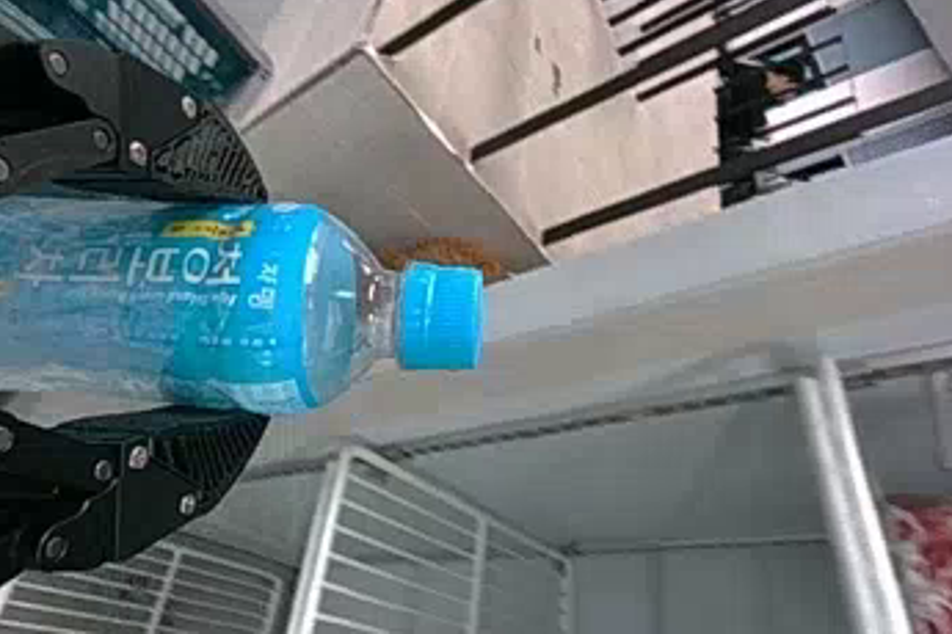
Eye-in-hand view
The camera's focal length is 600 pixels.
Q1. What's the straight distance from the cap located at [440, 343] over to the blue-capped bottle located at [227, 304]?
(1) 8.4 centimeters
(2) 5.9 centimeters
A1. (2) 5.9 centimeters

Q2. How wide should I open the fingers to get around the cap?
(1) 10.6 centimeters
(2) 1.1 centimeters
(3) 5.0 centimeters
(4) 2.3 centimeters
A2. (4) 2.3 centimeters

